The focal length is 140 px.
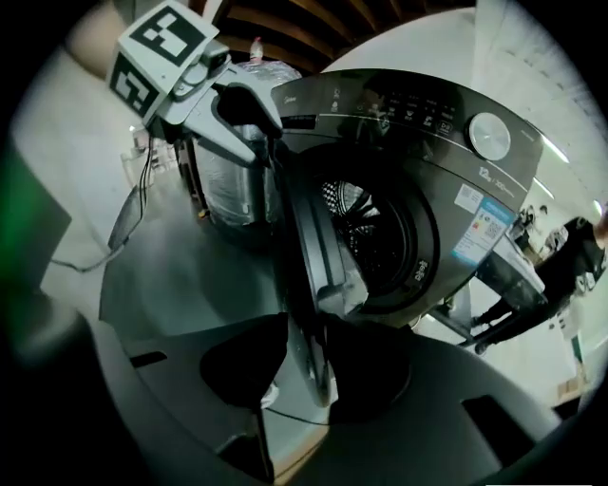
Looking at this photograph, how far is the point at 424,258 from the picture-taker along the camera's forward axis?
0.227 metres

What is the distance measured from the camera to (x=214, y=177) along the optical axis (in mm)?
691

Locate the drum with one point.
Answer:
(380, 237)

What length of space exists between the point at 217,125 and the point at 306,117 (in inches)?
8.87

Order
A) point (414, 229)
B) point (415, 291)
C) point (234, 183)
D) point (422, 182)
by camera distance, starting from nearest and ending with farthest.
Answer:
point (422, 182) → point (414, 229) → point (415, 291) → point (234, 183)

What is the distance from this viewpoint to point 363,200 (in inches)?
11.14

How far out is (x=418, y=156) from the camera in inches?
6.24

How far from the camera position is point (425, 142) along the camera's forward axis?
142 mm

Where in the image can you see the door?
[309,256]

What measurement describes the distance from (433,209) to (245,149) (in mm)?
276

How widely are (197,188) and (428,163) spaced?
66.97 inches

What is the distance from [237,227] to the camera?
0.847 metres

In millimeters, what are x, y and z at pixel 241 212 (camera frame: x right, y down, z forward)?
(-365, -182, 764)

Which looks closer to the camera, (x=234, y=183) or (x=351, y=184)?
(x=351, y=184)

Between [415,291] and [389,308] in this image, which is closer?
[415,291]

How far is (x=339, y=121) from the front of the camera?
20.7 centimetres

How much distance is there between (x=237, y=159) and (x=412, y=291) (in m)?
0.402

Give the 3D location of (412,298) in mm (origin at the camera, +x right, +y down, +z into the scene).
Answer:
(250, 128, 279)

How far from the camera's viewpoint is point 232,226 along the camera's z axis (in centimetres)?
85.8
